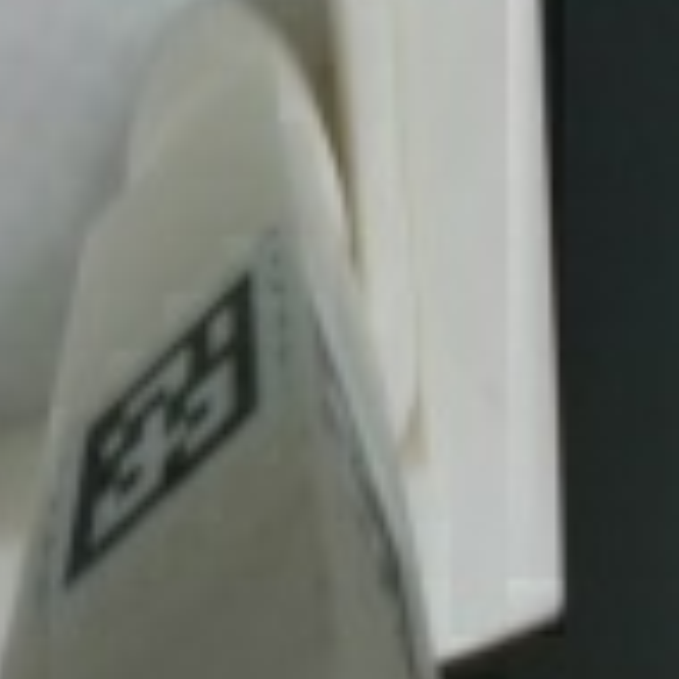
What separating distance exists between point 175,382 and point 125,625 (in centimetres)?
2.5

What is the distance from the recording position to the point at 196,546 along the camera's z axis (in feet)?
0.291

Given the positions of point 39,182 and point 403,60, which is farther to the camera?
point 39,182

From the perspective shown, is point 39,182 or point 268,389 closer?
point 268,389

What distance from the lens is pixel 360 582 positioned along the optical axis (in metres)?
0.088

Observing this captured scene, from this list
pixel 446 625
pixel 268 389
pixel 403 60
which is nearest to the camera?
pixel 268 389

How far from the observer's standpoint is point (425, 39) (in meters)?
0.164

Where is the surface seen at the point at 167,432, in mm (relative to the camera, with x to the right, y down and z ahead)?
(-16, 5, 104)

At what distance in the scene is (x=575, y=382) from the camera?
211 millimetres

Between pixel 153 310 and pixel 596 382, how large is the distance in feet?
0.367

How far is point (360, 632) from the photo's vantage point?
0.265ft

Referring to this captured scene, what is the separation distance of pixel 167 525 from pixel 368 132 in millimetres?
79

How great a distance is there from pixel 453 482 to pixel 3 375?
7.8 cm

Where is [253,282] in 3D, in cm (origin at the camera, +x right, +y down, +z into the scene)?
(-0.9, -0.3, 11.5)

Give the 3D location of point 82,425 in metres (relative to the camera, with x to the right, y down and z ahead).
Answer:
(-0.027, 0.005, 0.116)

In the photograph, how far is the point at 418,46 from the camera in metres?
0.164

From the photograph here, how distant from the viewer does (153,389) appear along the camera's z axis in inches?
4.40

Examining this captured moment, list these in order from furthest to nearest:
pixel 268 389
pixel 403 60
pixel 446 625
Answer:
pixel 446 625
pixel 403 60
pixel 268 389

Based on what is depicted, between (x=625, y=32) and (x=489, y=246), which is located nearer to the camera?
(x=489, y=246)

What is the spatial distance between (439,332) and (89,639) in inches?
3.69

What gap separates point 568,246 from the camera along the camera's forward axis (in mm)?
205

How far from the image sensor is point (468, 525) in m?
0.182
